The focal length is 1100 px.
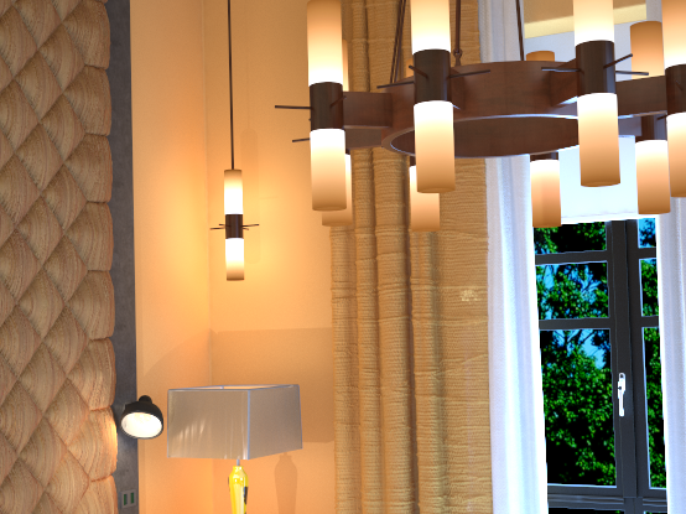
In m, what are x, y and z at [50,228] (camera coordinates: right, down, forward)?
(-1.17, -0.11, 4.32)

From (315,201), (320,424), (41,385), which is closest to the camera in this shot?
(315,201)

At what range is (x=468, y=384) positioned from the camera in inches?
188

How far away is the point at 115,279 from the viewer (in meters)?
4.77

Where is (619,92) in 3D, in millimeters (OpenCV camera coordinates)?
(696, -415, 2825)

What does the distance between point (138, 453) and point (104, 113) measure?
1507 millimetres

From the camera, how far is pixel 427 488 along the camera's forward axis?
4757mm

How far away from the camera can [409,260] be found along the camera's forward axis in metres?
4.95

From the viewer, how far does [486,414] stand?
474cm

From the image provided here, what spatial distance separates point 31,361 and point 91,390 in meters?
0.37

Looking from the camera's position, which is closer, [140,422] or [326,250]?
[140,422]

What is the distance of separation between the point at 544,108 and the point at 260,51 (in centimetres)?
304

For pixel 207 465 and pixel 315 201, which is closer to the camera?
pixel 315 201

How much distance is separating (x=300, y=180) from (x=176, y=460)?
148 cm

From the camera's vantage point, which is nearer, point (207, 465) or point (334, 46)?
point (334, 46)

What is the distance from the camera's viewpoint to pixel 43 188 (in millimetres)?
4350

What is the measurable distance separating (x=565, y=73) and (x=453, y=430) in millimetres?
2482

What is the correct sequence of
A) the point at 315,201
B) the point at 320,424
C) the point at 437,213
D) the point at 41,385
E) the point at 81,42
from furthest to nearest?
1. the point at 320,424
2. the point at 81,42
3. the point at 41,385
4. the point at 437,213
5. the point at 315,201

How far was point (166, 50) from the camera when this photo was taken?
534 cm

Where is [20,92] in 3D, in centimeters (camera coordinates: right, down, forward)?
(-126, -64, 424)

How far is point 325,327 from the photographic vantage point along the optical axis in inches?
207

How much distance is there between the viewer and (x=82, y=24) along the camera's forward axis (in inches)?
181

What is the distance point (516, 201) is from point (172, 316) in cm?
171
